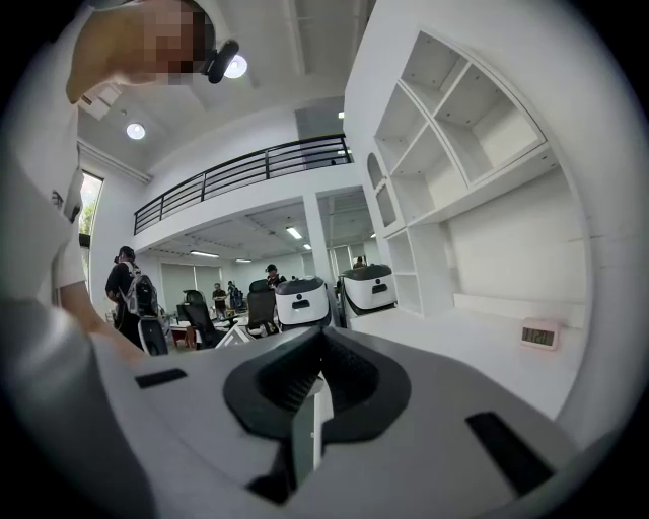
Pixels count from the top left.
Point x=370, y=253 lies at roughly 539.3 centimeters from the camera.
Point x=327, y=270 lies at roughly 215.8 centimeters from the camera.
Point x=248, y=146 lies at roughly 273.1 centimeters from the camera.
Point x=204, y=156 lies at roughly 271.7 centimeters from the camera.
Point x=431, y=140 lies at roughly 49.5 centimeters from the camera.
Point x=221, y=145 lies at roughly 273.7 centimeters from the camera.
